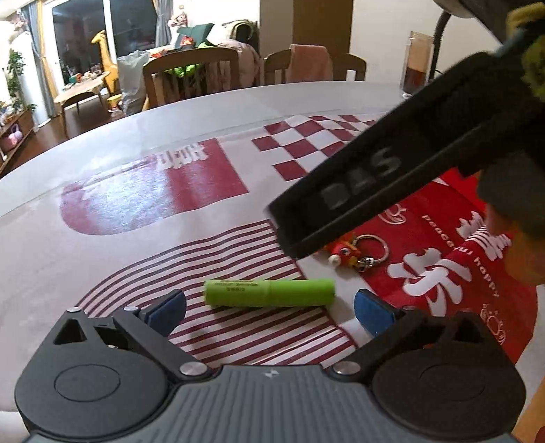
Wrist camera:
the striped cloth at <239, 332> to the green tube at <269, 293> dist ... 0.030 m
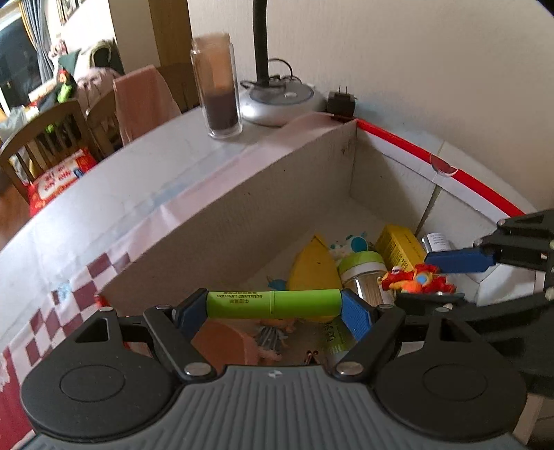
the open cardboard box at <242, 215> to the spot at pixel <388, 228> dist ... 0.140 m
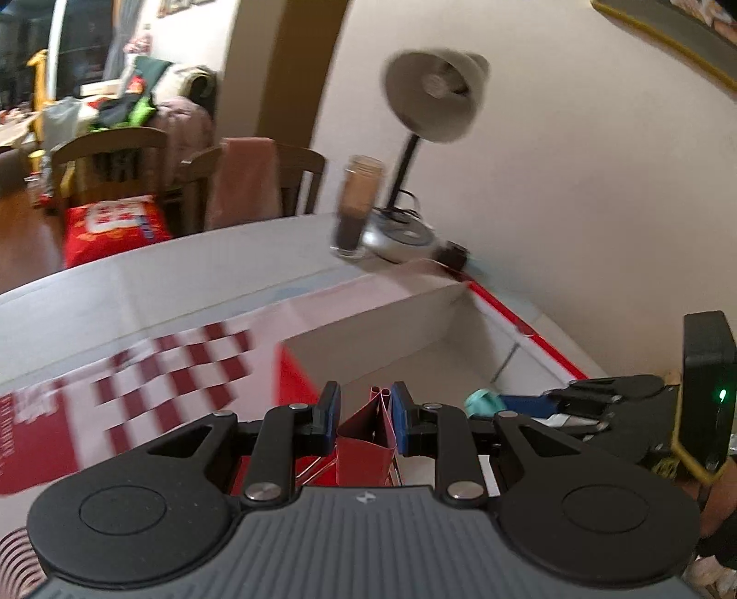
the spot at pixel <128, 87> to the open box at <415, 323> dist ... 3.157 m
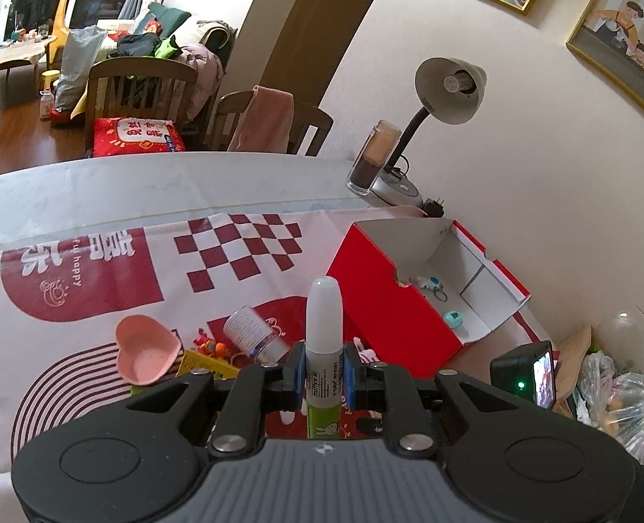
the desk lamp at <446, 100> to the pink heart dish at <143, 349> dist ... 0.651 m
